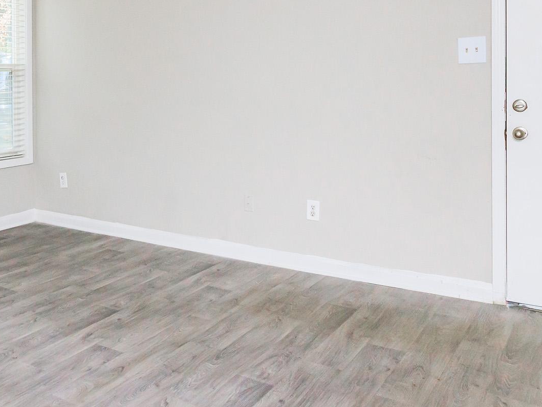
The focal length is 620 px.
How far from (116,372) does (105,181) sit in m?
2.44

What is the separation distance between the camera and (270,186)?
162 inches

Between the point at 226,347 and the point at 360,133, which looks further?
the point at 360,133

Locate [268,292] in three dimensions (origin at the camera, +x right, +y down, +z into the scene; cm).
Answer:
(-4, 49, 365)

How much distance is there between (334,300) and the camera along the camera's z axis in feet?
11.7

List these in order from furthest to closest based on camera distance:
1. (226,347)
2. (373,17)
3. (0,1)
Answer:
(0,1), (373,17), (226,347)

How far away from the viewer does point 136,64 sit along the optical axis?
4.49 m

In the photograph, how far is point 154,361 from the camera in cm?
270

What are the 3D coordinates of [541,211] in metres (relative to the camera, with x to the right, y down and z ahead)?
(1.30, 0.02, 3.49)

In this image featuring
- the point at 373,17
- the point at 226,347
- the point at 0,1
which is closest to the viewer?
the point at 226,347

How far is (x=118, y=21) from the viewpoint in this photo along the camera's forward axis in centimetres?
451

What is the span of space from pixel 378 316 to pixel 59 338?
158 cm

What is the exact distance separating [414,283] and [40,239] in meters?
2.59

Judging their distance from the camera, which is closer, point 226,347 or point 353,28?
point 226,347

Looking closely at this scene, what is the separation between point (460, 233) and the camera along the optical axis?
3.65 m

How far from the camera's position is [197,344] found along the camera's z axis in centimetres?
290

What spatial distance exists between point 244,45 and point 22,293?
6.84 ft

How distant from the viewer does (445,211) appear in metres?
3.67

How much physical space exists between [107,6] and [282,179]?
75.8 inches

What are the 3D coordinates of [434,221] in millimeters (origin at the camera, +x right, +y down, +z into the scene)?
(855, 78, 3702)

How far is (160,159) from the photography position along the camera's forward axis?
14.8ft

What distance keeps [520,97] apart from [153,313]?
215cm
